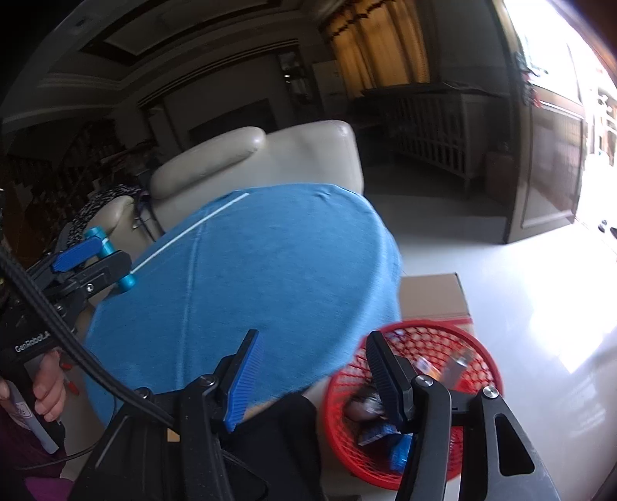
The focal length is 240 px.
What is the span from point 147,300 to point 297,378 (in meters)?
0.454

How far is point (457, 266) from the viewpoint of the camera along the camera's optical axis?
3.580 ft

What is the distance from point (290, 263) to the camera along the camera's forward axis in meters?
0.432

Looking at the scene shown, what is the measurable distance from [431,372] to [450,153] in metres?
1.846

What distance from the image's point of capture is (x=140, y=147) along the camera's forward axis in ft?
8.993

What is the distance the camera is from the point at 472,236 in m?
1.221

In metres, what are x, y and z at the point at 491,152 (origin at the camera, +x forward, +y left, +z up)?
(1.247, -1.367, 0.908)

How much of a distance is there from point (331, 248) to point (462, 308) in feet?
1.068

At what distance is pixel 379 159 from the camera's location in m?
2.457

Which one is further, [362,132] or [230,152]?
[362,132]

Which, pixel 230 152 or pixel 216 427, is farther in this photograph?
pixel 230 152

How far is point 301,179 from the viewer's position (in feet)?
2.961

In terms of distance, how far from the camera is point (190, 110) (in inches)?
132.75

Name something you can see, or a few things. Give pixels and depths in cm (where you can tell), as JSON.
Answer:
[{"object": "cardboard box", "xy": [432, 293], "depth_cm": 49.9}, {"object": "red mesh basket", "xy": [478, 359]}, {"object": "blue cloth", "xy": [250, 278], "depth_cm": 43.3}]

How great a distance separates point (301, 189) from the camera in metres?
0.719

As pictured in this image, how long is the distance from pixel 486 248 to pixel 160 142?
5.305 m

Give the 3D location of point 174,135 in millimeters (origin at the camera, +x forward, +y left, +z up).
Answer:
(3536, 2732, 2703)

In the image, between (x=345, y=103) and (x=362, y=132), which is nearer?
(x=362, y=132)
